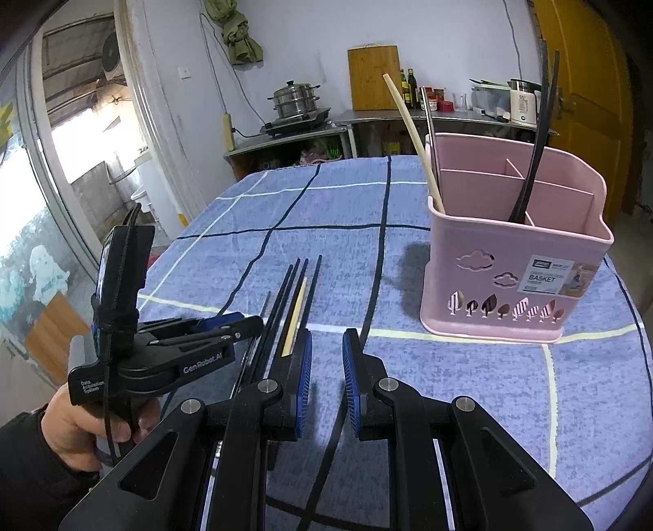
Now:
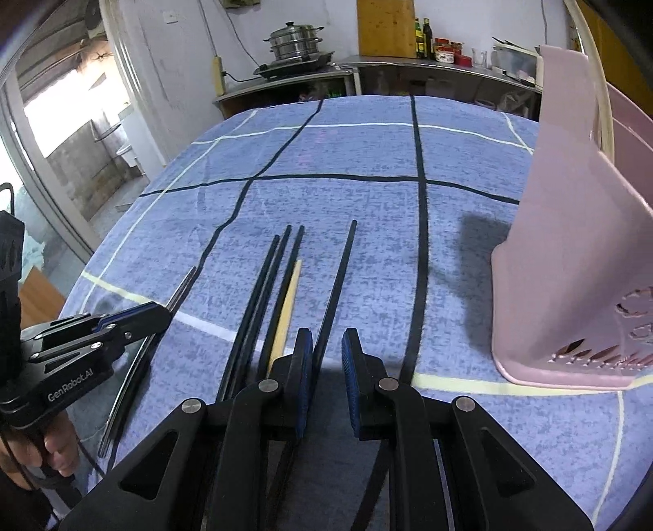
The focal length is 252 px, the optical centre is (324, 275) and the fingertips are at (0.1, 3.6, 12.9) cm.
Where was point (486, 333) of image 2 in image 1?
[416, 308]
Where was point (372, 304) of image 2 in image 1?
[347, 297]
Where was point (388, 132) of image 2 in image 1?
[366, 191]
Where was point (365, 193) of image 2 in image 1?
[346, 237]
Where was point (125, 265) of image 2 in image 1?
[176, 286]
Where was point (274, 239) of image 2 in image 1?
[289, 267]
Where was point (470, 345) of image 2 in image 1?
[404, 313]
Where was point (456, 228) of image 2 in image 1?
[402, 253]
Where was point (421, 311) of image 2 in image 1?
[375, 298]
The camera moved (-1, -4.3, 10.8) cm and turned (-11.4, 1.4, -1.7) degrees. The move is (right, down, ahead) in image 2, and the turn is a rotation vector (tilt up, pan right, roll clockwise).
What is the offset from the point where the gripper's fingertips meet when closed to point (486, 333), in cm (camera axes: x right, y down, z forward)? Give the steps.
Match in image 1: (416, 308)
Lens distortion: too large to triangulate
Estimated depth ≈ 11.3 cm
Right of the camera ≈ 8.8 cm
Down from the camera ≈ 3.2 cm
From the fingertips = (right, down, depth) − fingertips = (8.8, 3.2, 11.3) − (0.1, 3.6, 12.9) = (8.7, -0.4, -1.6) cm
Between the fingers? no
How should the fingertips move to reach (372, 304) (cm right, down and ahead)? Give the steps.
Match in image 1: (347, 297)
Lens distortion: small
With the camera's turn undone = (347, 297) rotated by (11.4, -1.4, 1.7) degrees = (341, 247)
Parallax in y = 247 − 304 = -57 px
Pixels from centre = 247 − 275 = -28 px
Depth = (focal length × move down − pixels from centre × move ahead) ÷ parallax = (252 × (-4.3) − (-28) × 10.8) ÷ (-57) = (-1083.6 − (-302.4)) ÷ (-57) = -781.2 ÷ (-57) = 13.7 cm
Right of the camera = (x − centre x) × depth ÷ focal length = (372 − 324) × 13.7 ÷ 252 = 2.6 cm
Down from the camera = (y − centre y) × depth ÷ focal length = (304 − 275) × 13.7 ÷ 252 = 1.6 cm
From the fingertips = (right, down, depth) − fingertips = (2.6, 1.6, 13.7) − (0.1, 3.6, 12.9) = (2.5, -2.0, 0.8) cm
Between the fingers? no
